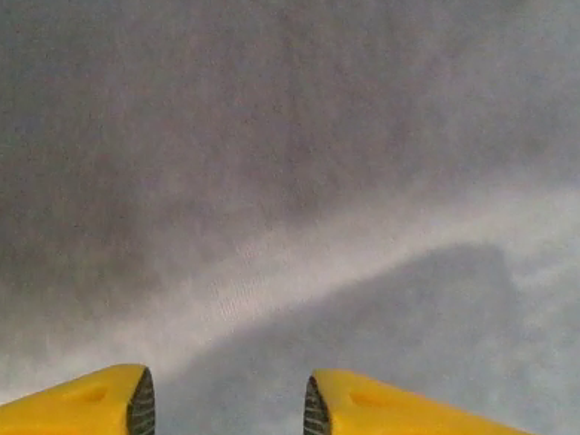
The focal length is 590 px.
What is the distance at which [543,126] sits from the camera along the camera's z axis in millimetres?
181

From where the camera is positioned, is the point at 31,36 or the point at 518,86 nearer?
the point at 31,36

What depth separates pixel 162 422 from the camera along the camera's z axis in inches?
6.13

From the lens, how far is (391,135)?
0.153m

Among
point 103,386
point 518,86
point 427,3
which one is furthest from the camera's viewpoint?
point 518,86

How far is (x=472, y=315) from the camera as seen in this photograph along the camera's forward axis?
0.670 feet

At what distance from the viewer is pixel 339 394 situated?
8.3cm

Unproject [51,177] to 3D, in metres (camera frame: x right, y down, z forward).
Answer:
(-0.048, -0.008, 0.112)

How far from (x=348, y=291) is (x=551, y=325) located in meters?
0.105

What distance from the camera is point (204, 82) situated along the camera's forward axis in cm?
12.0

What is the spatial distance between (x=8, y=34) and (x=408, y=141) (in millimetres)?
101

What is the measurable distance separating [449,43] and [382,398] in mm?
99

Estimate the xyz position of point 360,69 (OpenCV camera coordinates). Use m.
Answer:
(0.016, -0.035, 0.139)

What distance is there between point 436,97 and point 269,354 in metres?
0.082

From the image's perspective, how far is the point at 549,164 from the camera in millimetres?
191

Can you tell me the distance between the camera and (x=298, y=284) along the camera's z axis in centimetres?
15.8

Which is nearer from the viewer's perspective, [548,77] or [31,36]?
[31,36]

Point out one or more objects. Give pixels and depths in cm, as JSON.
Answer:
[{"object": "grey cloth", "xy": [205, 89], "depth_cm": 12.1}]
